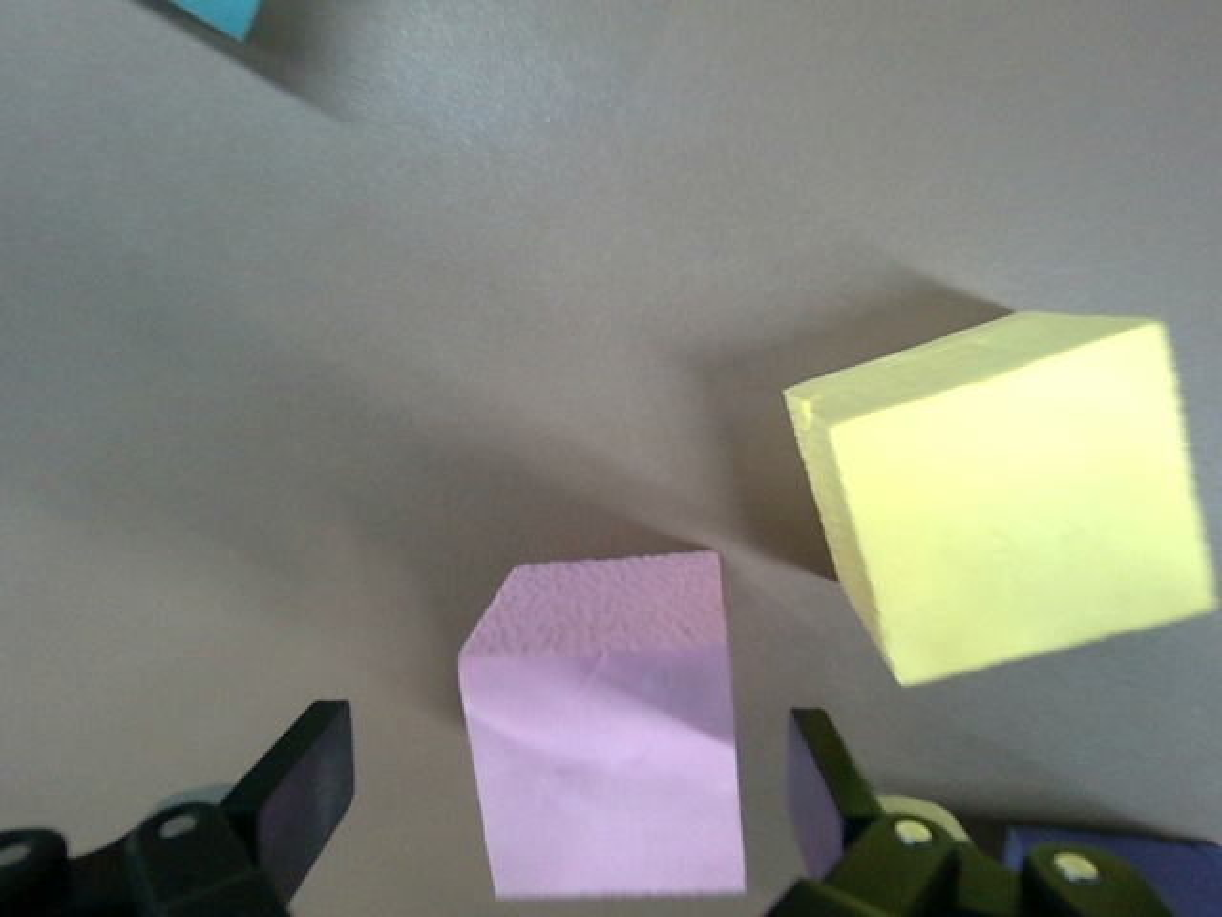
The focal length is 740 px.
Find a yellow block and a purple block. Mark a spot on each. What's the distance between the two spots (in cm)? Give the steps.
Yellow block: at (999, 467), depth ≈ 14.1 cm
Purple block: at (596, 660), depth ≈ 15.7 cm
Difference across the image ≈ 8.8 cm
Depth difference = 15.7 - 14.1 = 1.6 cm
Total distance = √(difference across the image² + depth difference²) = √(8.8² + 1.6²) = 8.9 cm
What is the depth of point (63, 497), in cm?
22.7
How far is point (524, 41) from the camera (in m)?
0.19
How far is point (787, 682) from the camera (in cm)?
22.0
